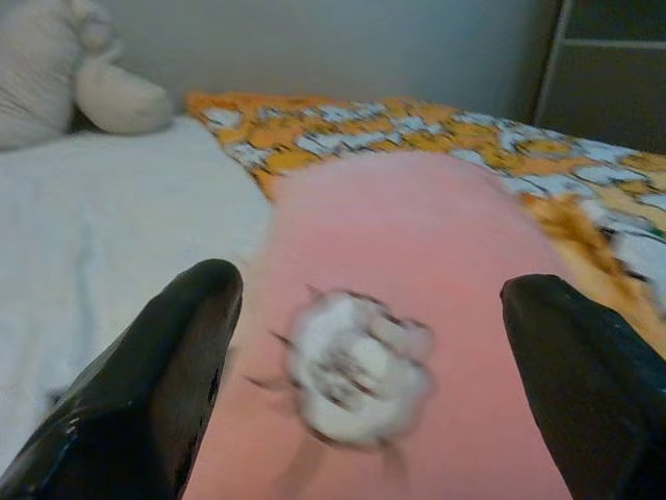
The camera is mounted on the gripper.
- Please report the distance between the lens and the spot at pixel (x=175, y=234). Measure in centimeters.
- Roughly 57 centimeters.
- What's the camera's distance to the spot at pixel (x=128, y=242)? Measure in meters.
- Roughly 0.55 meters.
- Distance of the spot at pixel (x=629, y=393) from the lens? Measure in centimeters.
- Roughly 6 centimeters.
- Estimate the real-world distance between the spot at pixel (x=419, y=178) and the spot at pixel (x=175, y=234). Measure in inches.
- Roughly 14 inches.
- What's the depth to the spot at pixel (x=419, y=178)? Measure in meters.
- Roughly 0.34 meters.
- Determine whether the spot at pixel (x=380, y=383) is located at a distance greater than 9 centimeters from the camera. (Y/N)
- Y.
